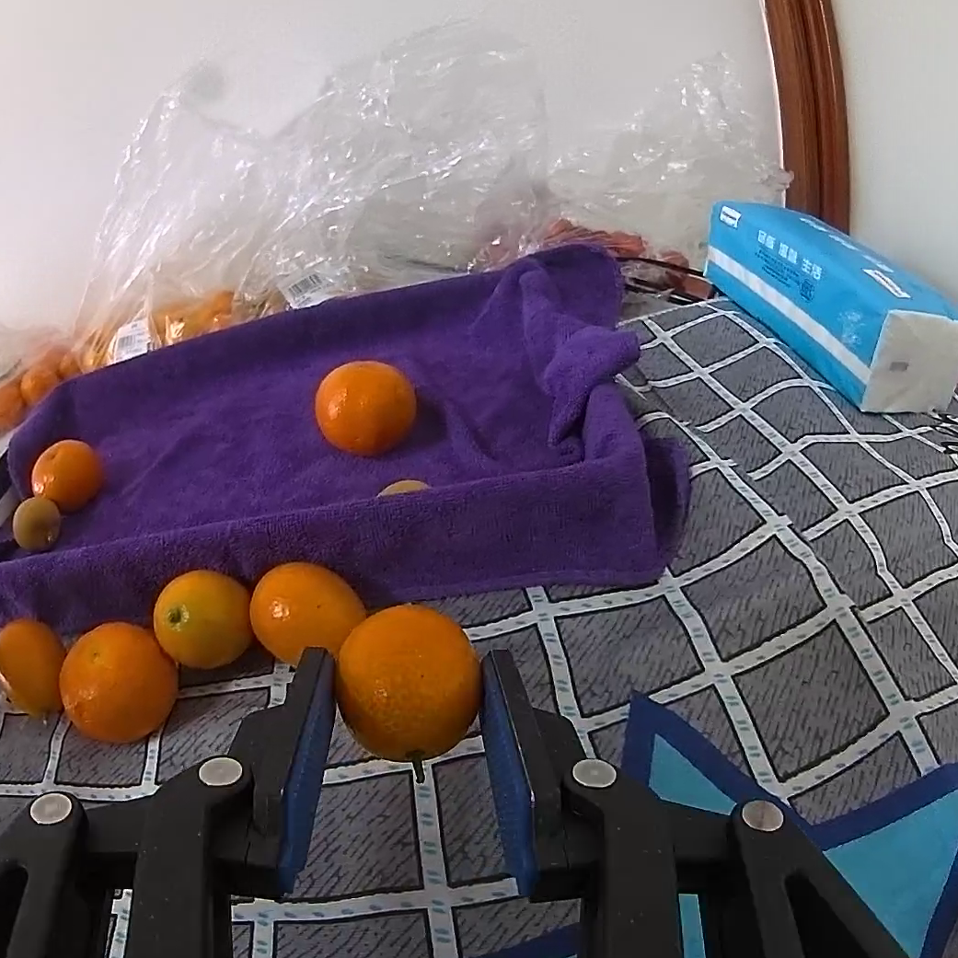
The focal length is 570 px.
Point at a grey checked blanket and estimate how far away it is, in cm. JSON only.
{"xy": [858, 559], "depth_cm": 14.1}
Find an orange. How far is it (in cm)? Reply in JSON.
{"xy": [409, 692], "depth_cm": 10.4}
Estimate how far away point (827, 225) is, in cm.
23.6
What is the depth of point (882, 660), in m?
0.105
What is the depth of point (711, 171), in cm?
33.2
